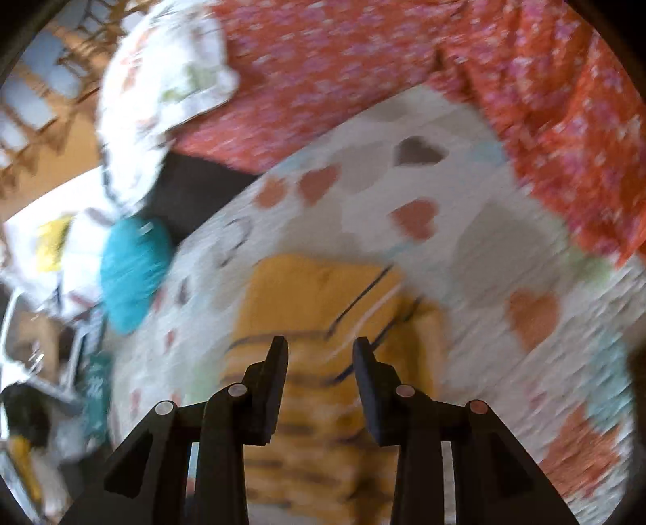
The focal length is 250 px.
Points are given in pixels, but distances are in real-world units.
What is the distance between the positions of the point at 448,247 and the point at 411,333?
0.344ft

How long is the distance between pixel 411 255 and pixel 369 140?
232mm

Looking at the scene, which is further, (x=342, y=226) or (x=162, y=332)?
(x=162, y=332)

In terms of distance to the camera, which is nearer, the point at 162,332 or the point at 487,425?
the point at 487,425

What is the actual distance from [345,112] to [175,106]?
0.318 meters

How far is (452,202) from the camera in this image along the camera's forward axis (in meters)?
0.249

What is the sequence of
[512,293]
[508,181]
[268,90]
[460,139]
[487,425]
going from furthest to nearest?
[268,90] → [460,139] → [508,181] → [512,293] → [487,425]

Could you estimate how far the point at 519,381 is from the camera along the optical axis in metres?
0.141

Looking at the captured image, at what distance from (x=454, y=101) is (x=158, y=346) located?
2.737ft

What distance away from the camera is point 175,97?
0.886 feet

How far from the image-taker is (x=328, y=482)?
14.2cm

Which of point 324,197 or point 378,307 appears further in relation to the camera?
point 324,197

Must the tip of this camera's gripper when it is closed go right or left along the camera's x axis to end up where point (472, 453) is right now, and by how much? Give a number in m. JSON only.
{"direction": "right", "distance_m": 0.042}

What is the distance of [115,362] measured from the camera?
635 mm

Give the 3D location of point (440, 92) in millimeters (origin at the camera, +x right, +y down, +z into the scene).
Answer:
(219, -332, 311)

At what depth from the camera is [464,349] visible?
18.7 centimetres

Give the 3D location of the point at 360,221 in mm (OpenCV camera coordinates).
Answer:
(55, -74, 314)

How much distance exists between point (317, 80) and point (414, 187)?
0.283 meters

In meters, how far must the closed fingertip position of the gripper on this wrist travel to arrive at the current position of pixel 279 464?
0.132

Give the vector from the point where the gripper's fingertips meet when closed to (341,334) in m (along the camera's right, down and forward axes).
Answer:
(0.020, 0.017, 0.098)

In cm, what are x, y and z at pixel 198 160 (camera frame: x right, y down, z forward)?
(-28.1, -27.3, 48.1)

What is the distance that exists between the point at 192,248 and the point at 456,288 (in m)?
0.610

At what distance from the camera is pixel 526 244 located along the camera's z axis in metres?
0.181

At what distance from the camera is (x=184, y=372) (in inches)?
15.86

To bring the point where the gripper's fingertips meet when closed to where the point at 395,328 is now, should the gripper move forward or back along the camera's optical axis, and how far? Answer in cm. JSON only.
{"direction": "forward", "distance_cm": 8.0}

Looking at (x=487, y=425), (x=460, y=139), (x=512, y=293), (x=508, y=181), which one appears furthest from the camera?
(x=460, y=139)

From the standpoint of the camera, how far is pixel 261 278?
0.321 m
